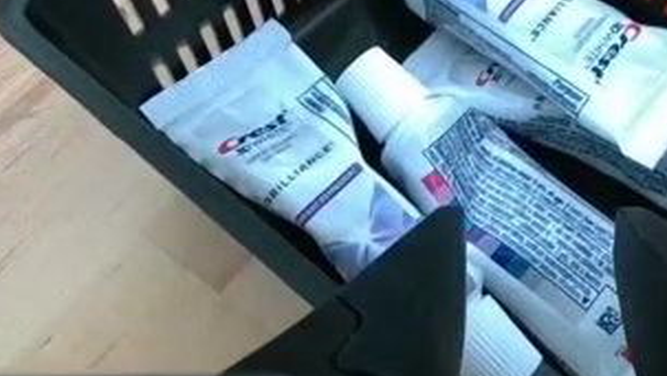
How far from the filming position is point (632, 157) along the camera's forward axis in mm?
141

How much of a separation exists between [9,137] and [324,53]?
75 mm

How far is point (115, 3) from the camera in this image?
0.149 meters

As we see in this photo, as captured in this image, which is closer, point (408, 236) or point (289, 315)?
point (408, 236)

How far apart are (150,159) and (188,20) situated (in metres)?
0.049

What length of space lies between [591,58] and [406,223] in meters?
0.054

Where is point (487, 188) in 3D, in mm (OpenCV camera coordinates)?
(35, 0, 159)

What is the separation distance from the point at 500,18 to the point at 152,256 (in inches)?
3.71

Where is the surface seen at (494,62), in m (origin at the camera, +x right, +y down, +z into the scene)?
(0.040, -0.031, 0.171)

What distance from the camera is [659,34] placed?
0.145m

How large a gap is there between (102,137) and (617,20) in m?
0.124

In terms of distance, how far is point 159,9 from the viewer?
155mm

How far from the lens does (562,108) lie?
0.506 ft

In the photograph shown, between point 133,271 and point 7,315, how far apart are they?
0.025 m

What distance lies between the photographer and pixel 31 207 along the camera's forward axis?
17.6 centimetres

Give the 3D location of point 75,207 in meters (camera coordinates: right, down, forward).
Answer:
(-0.056, 0.004, 0.176)

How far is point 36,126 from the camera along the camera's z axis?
18.4 cm

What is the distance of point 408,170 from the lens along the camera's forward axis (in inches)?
6.25

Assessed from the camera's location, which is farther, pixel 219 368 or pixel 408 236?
pixel 219 368

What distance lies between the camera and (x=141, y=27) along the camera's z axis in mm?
154

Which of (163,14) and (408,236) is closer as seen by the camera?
(408,236)
